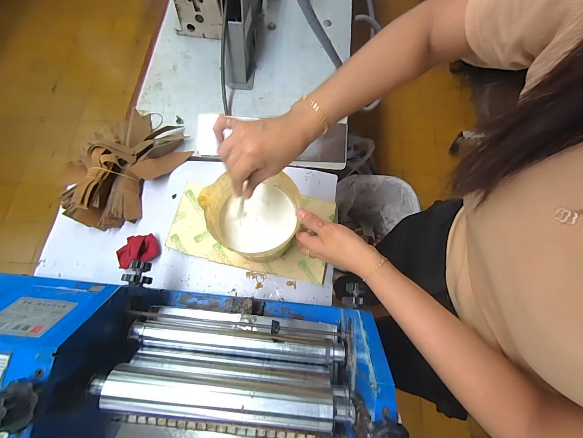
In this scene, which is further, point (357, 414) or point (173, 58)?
point (173, 58)

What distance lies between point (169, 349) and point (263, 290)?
0.612 feet

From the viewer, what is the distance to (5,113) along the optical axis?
1.44 m

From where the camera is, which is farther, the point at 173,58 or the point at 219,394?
the point at 173,58

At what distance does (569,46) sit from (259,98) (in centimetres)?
57.4

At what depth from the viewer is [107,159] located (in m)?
0.50

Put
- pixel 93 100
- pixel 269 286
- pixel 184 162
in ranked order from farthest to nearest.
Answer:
pixel 93 100, pixel 184 162, pixel 269 286

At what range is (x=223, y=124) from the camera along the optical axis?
345mm

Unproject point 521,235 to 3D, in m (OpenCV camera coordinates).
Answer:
(0.175, 0.013, 0.207)

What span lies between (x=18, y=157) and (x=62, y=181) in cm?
33.2

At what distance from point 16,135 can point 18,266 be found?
755 millimetres

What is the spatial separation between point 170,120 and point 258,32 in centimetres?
34.0

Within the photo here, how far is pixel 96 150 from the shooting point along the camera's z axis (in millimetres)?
499

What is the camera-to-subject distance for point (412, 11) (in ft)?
1.07

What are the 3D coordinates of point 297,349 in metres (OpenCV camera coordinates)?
(0.009, 0.188, 0.392)

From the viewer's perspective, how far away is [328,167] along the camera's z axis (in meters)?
0.61

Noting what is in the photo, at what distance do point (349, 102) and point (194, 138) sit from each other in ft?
1.34

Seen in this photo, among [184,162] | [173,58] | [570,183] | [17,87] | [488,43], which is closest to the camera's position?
[570,183]

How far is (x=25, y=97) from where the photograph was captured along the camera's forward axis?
4.901 feet

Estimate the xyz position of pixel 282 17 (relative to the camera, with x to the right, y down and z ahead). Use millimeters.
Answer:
(-24, -548, 739)

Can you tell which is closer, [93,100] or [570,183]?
[570,183]

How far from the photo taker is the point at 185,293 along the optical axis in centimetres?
49.0

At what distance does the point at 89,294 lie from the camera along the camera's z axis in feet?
1.25
